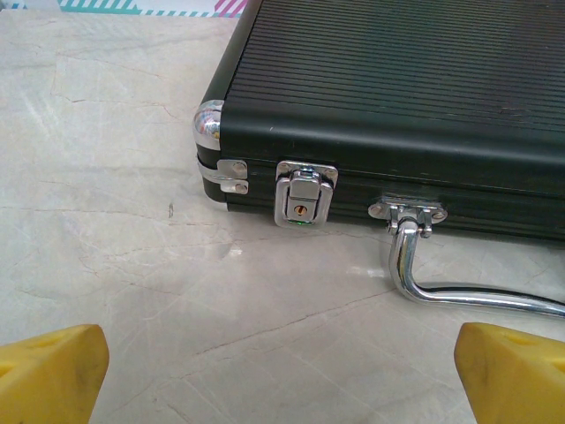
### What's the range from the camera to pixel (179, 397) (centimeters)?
I'd say 13.5 centimeters.

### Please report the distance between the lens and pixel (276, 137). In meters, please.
0.143 meters from the camera.

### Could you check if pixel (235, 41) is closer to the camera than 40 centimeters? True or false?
True

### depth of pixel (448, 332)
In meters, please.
The camera is 0.155 meters from pixel (448, 332).

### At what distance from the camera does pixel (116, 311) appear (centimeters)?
That's 15.6 centimeters.

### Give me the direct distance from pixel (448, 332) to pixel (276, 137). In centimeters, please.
My estimate is 11.6 centimeters.

